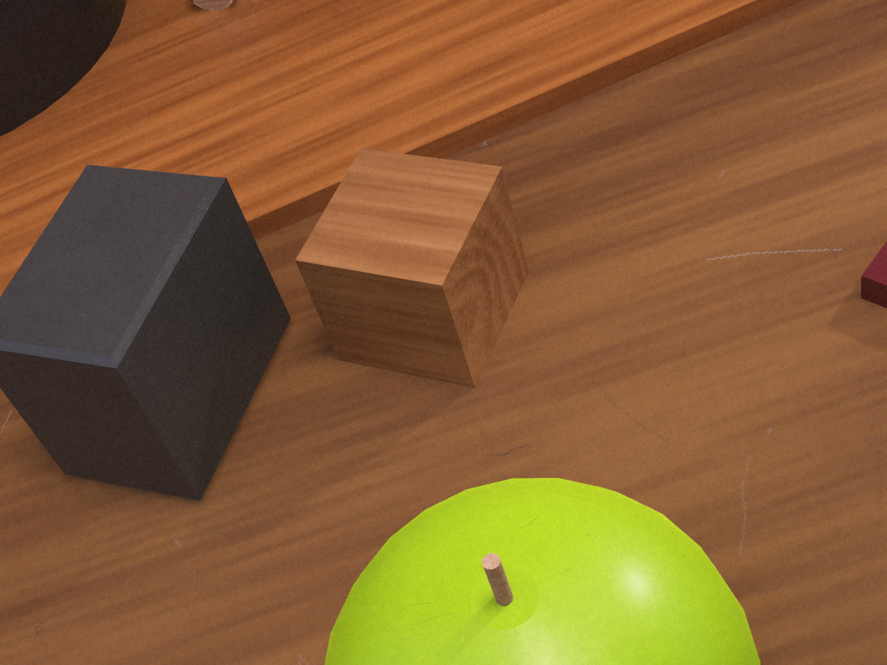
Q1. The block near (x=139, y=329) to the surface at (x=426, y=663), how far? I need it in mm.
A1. roughly 103 mm

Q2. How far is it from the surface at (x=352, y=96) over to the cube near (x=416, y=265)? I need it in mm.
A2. roughly 96 mm

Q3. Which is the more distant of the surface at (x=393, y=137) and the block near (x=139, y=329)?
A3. the surface at (x=393, y=137)

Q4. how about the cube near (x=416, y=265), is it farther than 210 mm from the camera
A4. yes

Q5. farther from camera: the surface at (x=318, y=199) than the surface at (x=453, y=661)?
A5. yes

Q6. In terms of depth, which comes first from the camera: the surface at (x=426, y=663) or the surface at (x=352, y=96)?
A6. the surface at (x=426, y=663)

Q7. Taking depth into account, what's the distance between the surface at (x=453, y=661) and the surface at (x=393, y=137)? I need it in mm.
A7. roughly 183 mm

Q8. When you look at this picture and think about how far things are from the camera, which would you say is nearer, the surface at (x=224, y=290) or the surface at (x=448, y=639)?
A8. the surface at (x=448, y=639)

